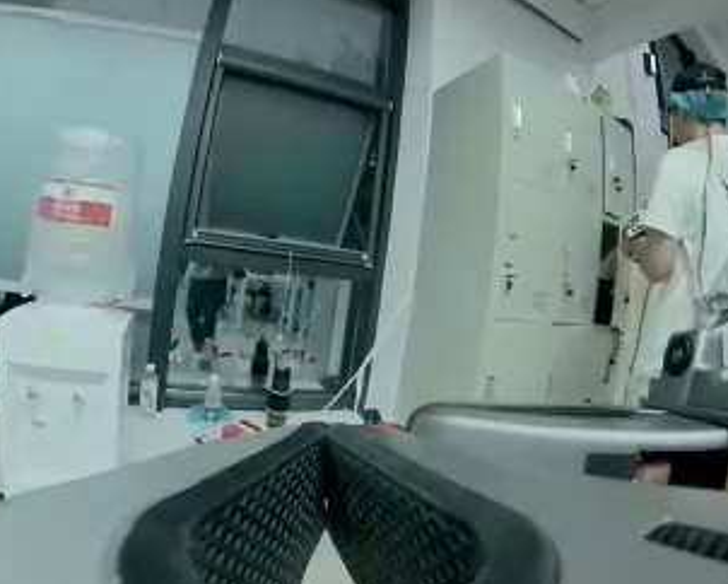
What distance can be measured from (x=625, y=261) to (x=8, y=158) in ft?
8.191

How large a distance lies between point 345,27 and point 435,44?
493mm

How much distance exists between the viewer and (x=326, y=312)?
6.103 feet

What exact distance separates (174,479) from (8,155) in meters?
1.734

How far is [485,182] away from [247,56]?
1.101m

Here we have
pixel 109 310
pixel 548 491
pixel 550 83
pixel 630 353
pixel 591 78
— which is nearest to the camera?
pixel 548 491

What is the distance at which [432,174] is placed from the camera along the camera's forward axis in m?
1.375

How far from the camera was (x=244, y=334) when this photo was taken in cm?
166.1

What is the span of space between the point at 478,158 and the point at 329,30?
1.053 metres

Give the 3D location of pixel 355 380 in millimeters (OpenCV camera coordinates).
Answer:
(-37, 425, 1747)

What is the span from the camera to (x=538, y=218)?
1.143 m

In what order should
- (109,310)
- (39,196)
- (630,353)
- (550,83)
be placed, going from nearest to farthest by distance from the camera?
(39,196), (109,310), (550,83), (630,353)

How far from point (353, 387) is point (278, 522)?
5.678 ft

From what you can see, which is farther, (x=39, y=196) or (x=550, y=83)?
(x=550, y=83)

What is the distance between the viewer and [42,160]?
41.51 inches

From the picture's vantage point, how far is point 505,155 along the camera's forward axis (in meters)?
1.058

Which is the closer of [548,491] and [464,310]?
[548,491]

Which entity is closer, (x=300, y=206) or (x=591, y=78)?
(x=300, y=206)

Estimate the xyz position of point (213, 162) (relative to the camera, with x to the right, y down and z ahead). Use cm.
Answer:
(-62.3, -53.2, 136.2)

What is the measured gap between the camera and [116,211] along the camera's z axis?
73.9 centimetres

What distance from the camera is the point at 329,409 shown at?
5.522ft

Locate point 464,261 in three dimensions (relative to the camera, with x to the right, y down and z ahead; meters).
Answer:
(0.331, -0.096, 1.190)

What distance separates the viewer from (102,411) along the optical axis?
0.725 meters
